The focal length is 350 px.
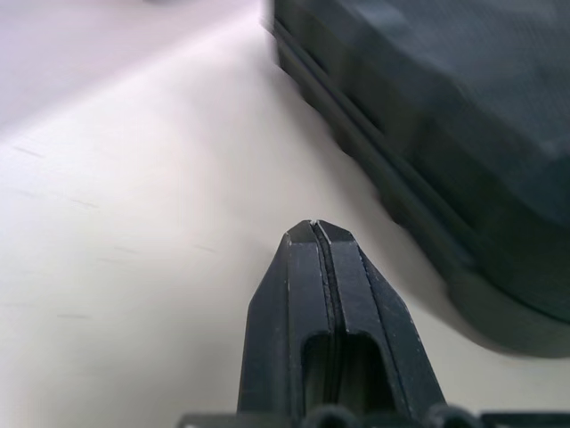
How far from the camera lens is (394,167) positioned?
113 mm

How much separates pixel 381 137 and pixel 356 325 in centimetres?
7.6

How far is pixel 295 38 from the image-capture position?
164 mm

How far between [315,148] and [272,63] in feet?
0.263

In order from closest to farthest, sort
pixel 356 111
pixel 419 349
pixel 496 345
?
pixel 419 349
pixel 496 345
pixel 356 111

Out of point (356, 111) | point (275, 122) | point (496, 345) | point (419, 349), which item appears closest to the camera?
point (419, 349)

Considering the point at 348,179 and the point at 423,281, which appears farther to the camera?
the point at 348,179

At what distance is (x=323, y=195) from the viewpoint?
0.441ft

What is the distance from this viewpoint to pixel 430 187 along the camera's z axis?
0.329 ft

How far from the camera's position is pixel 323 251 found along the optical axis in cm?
7.4

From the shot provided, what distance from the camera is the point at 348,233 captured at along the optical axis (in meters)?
0.080

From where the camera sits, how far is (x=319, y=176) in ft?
0.467

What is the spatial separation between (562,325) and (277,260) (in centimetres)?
7.3

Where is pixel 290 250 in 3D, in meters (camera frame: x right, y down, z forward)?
(0.001, 0.007, 0.073)

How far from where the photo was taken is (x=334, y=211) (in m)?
0.129

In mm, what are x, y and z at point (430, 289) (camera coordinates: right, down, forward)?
(46, 23, 110)

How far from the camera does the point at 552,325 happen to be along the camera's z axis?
8.7 centimetres

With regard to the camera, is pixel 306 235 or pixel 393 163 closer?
pixel 306 235

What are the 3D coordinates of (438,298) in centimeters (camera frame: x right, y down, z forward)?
(4.8, 2.6, 10.9)

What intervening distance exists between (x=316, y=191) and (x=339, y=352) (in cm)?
8.2

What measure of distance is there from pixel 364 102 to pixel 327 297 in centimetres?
8.4

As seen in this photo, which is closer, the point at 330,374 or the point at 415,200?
the point at 330,374
